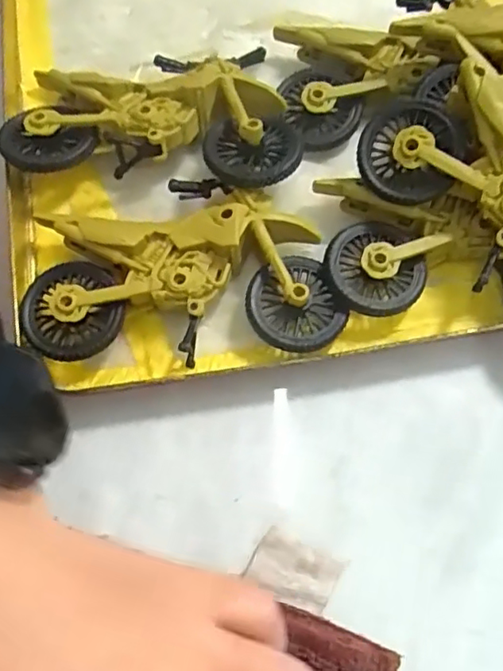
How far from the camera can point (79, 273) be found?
0.762 ft

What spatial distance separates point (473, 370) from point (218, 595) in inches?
4.98

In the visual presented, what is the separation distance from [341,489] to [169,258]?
0.106 m

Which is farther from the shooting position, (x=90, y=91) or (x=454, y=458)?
(x=90, y=91)

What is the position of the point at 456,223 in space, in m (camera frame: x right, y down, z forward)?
(0.078, -0.043, 0.231)

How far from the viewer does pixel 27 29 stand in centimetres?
27.8

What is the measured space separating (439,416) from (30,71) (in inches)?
8.92

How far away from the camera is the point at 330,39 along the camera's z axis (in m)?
0.259

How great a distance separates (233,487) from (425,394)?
81 mm

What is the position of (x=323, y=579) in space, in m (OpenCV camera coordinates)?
(0.025, 0.084, 0.206)

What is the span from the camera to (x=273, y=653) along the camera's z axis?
6.56 inches

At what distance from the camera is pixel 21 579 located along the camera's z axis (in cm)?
15.6

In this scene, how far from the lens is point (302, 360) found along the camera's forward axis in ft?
0.742

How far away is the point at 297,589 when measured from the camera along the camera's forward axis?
206 millimetres

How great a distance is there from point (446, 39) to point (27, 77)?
179 mm

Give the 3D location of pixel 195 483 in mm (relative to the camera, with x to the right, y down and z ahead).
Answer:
(-21, 54, 221)

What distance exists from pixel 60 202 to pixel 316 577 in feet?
0.593

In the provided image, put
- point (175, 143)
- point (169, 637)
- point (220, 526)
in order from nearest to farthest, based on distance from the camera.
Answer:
1. point (169, 637)
2. point (220, 526)
3. point (175, 143)

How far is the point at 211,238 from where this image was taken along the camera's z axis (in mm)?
226

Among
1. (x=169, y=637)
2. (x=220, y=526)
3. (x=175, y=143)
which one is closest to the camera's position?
(x=169, y=637)

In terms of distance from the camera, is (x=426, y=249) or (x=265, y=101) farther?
(x=265, y=101)

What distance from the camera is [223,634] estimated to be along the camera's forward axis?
0.167 metres

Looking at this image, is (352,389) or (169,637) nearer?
(169,637)
